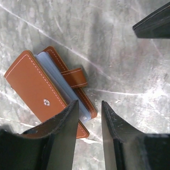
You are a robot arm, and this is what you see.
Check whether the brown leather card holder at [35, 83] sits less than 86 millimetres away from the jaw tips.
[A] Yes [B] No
A

